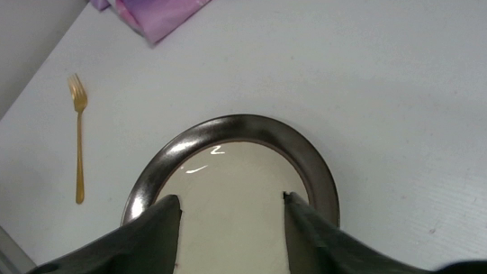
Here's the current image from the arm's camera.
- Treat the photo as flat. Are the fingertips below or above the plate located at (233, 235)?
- The fingertips appear above the plate located at (233, 235) in the photo.
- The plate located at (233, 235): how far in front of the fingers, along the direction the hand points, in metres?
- I'd say 0.08 metres.
